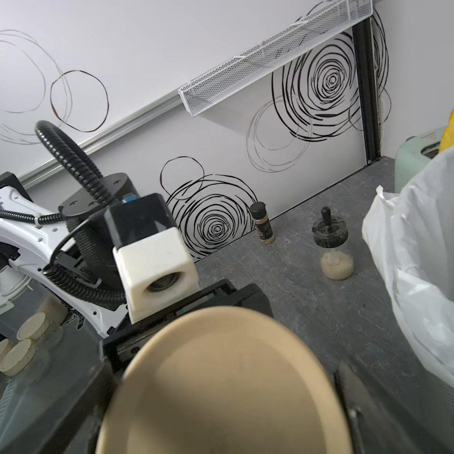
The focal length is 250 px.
To put the jar near 328,229 where the small black-capped bottle near 258,209 is, should it go right or left in the photo?
left
To get to the tan lid near 16,360 in this view, which way must the small black-capped bottle near 258,209 slide, left or right?
left
Does the jar near 328,229 measure more than 10 cm in width?
no
